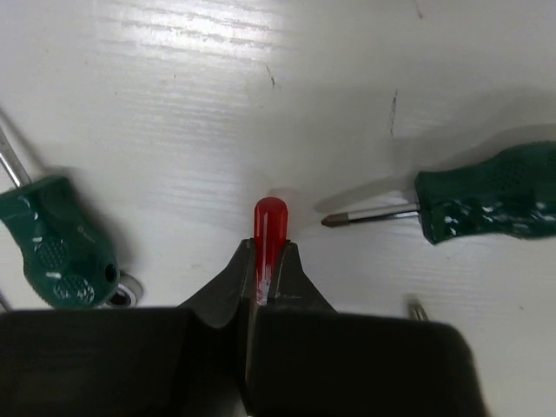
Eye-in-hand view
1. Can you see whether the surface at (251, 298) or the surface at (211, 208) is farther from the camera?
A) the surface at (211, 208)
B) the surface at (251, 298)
A) the surface at (211, 208)
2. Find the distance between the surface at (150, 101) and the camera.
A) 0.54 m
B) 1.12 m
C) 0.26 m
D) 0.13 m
D) 0.13 m
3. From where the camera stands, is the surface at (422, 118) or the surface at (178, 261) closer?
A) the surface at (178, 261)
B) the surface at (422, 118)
B) the surface at (422, 118)
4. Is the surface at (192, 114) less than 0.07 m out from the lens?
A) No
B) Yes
A) No
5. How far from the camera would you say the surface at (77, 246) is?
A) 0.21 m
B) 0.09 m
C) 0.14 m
C) 0.14 m
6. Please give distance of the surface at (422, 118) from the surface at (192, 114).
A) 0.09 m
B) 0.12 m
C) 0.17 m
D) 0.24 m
A) 0.09 m
